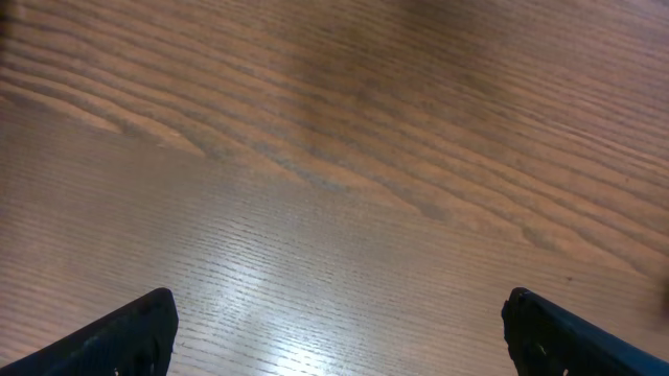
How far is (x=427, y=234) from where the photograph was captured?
0.836ft

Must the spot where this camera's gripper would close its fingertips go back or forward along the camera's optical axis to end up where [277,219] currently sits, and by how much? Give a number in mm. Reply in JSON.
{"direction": "forward", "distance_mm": 152}

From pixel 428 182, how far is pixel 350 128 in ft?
0.23

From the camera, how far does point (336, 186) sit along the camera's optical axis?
9.76 inches

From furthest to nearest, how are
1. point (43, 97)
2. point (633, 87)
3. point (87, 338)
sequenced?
point (633, 87)
point (43, 97)
point (87, 338)

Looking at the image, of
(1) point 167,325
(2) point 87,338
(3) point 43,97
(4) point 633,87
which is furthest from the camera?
(4) point 633,87

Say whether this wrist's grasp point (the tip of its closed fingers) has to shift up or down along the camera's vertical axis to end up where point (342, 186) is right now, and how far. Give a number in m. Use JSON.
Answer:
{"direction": "up", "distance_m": 0.035}

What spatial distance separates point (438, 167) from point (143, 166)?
0.21 meters

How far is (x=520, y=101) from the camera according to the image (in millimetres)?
251

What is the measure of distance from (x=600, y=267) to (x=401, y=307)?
162 mm

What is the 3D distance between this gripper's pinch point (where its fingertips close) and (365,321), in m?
0.18

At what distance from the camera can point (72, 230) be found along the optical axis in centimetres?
23.9

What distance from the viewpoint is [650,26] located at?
0.831 feet

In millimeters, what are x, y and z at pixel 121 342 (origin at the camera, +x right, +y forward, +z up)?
(-47, 74, -34)

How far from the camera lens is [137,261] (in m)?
0.24

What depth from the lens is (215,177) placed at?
0.794 feet

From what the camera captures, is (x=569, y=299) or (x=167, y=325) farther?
(x=569, y=299)

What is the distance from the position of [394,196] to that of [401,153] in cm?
3.3

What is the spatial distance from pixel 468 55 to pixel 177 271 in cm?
26.4

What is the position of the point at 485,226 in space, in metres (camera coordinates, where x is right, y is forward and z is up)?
(0.113, 0.257, -0.029)

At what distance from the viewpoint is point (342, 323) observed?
25.6 centimetres

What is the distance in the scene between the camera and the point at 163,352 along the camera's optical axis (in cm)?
9.0

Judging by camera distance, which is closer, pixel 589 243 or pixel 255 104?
pixel 255 104

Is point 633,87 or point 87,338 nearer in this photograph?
point 87,338

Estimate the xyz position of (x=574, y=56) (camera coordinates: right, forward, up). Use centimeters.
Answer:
(17.8, 25.1, 9.9)

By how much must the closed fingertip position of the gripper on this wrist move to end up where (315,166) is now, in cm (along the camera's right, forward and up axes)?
(-1.5, 15.1, 5.0)

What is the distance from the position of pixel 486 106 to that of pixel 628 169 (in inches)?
4.95
